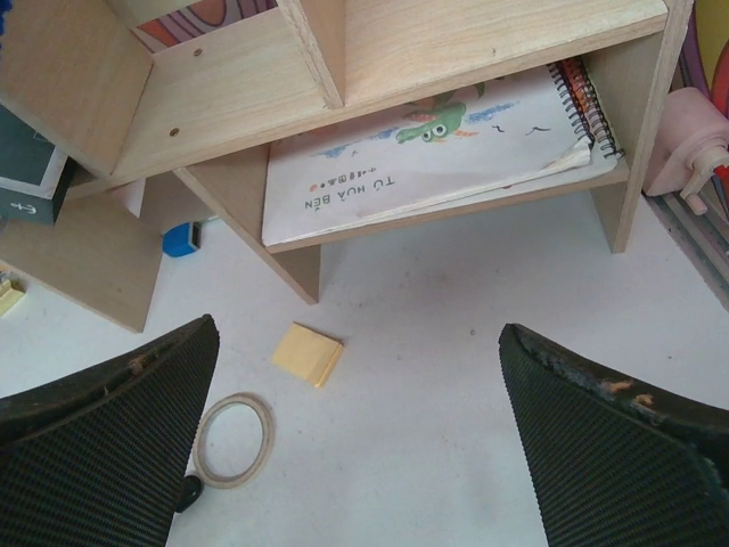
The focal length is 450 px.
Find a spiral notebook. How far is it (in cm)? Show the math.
Pixel: (469, 145)
Edges: (266, 197), (602, 112)
Apparent size = √((602 − 266)² + (197 − 112)²) = 347 px
True size ≈ 29.8 cm
Depth = focal length × true size ÷ apparent size = 450 × 29.8 ÷ 347 = 38.6 cm
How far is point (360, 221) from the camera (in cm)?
38.5
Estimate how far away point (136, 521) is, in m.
0.097
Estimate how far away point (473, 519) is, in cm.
37.2
